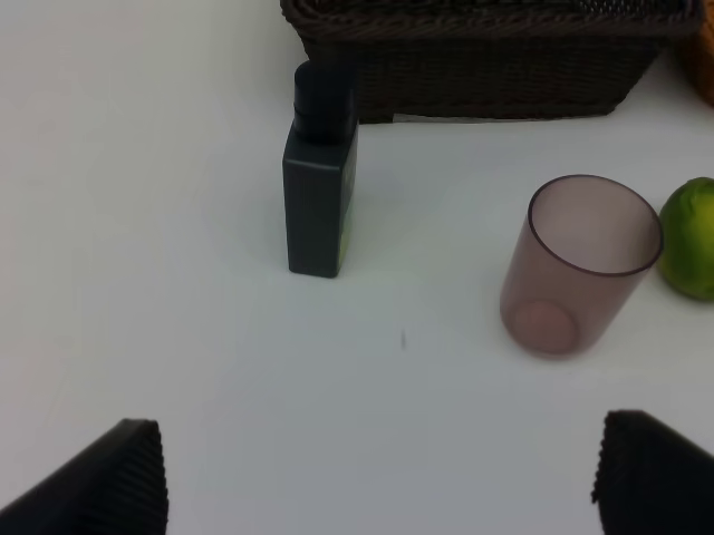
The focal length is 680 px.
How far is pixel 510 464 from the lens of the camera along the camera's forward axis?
37.1 cm

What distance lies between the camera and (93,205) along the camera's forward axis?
0.484 meters

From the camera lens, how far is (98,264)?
1.481ft

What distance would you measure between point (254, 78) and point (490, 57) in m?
0.205

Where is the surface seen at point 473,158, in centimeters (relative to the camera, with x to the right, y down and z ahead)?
(9.2, -8.0, 52.7)

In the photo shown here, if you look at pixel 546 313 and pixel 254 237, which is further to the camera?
pixel 254 237

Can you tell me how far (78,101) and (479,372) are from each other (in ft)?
1.266

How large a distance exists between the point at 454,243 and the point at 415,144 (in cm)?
10.5

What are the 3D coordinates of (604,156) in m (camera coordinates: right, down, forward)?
(0.194, -0.082, 0.533)

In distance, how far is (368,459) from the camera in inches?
14.60

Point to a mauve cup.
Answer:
(579, 265)

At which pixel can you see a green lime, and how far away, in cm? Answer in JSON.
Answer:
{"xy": [691, 239], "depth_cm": 42.6}

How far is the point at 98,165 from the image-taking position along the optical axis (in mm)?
510

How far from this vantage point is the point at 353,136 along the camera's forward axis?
1.260 feet

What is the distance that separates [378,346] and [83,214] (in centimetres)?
23.0

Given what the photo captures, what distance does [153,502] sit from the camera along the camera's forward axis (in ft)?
0.354

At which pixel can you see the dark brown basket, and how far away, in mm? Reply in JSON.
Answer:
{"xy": [479, 67], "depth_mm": 497}

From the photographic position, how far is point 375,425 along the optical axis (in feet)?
1.259

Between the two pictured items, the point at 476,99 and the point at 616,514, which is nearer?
the point at 616,514

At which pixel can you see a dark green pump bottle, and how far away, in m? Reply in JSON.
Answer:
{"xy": [321, 185], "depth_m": 0.375}

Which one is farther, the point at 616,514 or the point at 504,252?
the point at 504,252
